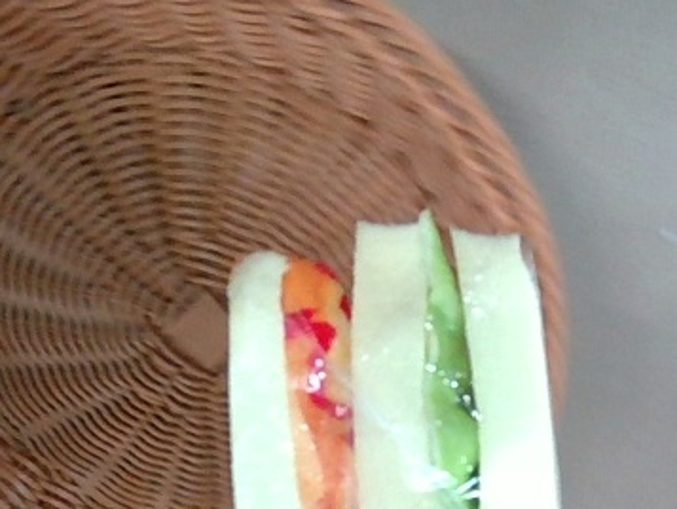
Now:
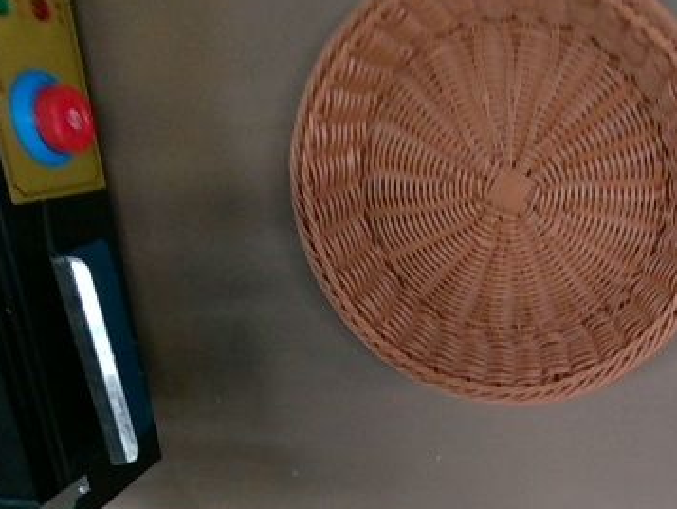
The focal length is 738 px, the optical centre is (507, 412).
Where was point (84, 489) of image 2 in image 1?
out of view
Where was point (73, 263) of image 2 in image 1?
out of view
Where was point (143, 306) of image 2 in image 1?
out of view
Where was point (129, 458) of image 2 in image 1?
out of view
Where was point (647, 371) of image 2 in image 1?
out of view
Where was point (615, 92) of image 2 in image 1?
hidden
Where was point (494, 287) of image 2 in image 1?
[148, 462]
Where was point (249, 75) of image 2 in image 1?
out of view
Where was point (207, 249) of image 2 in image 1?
out of view
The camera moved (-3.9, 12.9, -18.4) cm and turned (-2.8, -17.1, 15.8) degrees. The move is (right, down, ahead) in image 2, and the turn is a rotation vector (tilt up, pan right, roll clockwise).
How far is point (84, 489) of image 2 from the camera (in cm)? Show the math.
Match in image 1: out of view, so can't triangulate
Estimated depth ~ 53.2 cm
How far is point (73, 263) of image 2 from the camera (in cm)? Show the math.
Match in image 1: out of view, so can't triangulate
Estimated depth ~ 47.8 cm
